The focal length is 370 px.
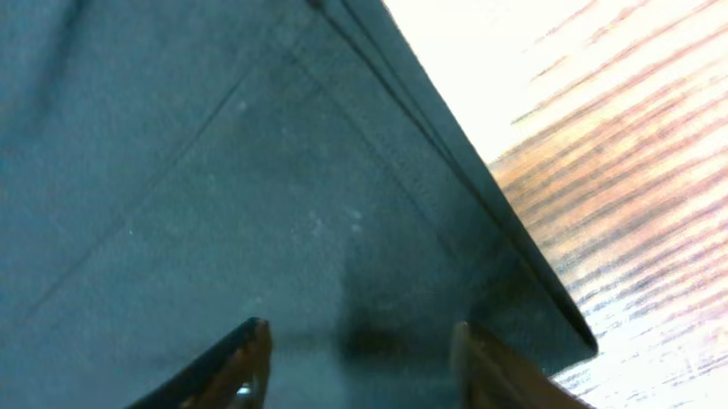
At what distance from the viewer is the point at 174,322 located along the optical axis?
0.176 m

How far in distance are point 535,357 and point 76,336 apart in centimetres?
22.7

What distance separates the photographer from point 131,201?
17.4cm

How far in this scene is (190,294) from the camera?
0.561ft

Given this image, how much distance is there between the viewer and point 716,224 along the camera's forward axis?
0.360ft

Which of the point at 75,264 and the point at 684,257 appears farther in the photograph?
the point at 75,264

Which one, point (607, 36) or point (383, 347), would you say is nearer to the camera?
point (607, 36)

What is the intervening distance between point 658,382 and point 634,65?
0.335 feet

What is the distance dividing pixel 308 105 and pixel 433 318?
0.094m

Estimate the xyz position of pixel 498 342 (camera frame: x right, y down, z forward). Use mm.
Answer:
(29, 29, 77)

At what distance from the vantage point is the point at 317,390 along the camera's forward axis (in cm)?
15.7

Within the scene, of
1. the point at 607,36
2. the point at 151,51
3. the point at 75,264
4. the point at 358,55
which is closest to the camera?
the point at 607,36

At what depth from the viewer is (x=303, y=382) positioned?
0.521 feet

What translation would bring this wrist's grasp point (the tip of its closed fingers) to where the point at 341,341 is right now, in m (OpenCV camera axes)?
(-0.008, 0.022, 0.056)

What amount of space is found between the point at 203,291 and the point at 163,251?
1.08 inches

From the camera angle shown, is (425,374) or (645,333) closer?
(645,333)

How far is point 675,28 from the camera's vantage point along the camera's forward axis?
107 mm

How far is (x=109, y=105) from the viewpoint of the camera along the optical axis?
171 mm

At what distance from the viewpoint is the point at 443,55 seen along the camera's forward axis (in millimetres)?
127

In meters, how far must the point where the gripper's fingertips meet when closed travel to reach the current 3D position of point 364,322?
0.054

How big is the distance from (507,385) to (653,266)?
0.285ft

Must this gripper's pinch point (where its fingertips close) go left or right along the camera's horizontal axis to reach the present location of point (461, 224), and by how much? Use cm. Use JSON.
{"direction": "right", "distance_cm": 3.6}

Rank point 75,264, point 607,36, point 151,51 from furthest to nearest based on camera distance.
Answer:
point 75,264 → point 151,51 → point 607,36

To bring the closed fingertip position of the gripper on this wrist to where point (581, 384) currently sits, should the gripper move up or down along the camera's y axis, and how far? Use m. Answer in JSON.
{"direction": "down", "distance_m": 0.028}

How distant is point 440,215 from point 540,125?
0.044m

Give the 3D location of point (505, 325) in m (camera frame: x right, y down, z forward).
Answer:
(0.052, 0.044, 0.131)

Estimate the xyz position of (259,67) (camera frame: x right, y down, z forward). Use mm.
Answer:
(-40, -54, 147)
